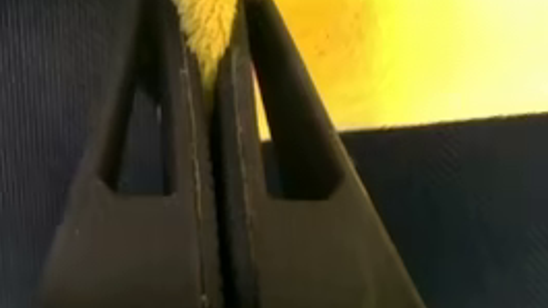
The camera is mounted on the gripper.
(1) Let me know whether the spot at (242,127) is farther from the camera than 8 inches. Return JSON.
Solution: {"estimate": false}
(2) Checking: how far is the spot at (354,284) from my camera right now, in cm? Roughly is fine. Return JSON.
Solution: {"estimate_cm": 9}
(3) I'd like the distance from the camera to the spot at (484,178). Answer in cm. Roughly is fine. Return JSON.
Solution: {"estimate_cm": 19}
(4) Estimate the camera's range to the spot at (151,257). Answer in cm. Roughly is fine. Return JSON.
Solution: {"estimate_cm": 8}
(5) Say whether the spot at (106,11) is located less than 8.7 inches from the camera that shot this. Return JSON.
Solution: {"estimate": true}
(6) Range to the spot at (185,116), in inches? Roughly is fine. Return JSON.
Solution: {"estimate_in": 4}
